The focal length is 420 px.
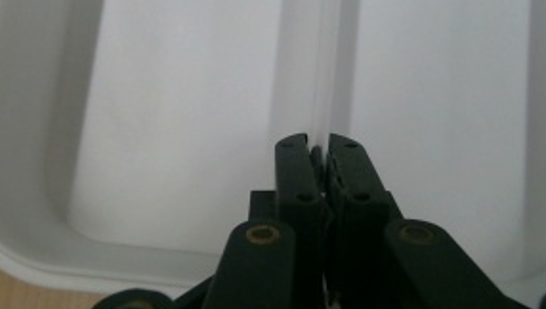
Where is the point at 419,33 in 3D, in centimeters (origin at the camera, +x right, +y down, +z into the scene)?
(8.1, -6.7, 22.7)

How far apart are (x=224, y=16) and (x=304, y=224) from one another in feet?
0.57

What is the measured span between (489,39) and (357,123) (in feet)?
0.29

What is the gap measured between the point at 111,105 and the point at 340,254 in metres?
0.18

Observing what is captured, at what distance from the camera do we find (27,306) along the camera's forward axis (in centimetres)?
24.3

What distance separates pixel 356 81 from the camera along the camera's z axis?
22.5 cm

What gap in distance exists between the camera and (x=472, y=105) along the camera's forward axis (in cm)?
22.4

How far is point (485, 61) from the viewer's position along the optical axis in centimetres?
22.6

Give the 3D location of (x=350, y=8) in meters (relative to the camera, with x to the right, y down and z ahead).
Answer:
(0.043, -0.081, 0.227)

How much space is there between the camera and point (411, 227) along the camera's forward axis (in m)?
0.08

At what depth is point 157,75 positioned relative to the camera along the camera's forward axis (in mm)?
225

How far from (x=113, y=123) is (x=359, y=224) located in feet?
0.58

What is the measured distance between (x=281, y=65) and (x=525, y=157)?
0.14m

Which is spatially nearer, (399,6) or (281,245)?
(281,245)

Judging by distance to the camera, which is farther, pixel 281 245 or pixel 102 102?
pixel 102 102

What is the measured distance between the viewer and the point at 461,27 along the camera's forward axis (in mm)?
228

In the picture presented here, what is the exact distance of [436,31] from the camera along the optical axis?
227 millimetres

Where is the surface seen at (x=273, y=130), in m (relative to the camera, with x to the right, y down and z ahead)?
(0.001, -0.013, 0.220)

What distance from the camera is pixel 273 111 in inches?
8.71
